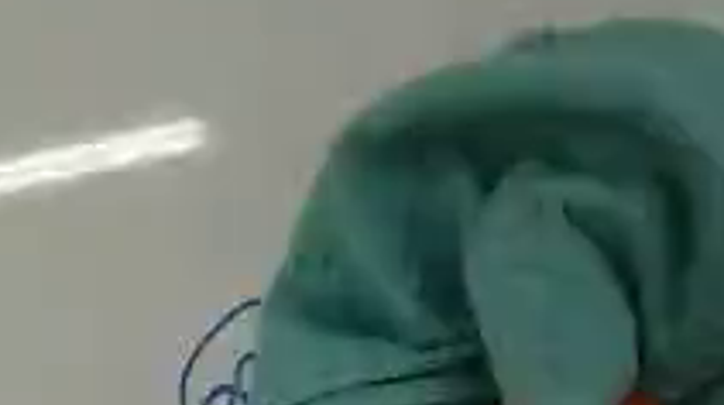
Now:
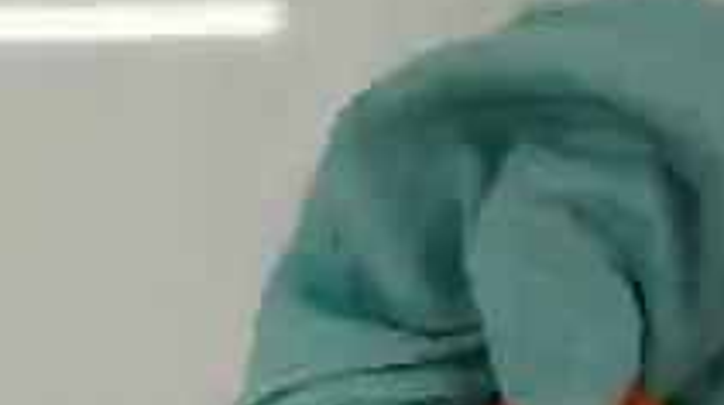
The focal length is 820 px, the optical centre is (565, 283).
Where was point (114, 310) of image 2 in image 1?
out of view
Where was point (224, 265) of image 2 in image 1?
out of view
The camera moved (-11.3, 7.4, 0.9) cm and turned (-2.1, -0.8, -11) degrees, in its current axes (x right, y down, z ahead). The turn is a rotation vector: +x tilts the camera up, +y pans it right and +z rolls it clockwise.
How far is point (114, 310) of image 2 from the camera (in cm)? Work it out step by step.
Match in image 1: out of view, so can't triangulate
Depth ≈ 23.1 cm
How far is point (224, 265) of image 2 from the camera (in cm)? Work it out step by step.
Match in image 1: out of view, so can't triangulate
Depth ≈ 22.9 cm
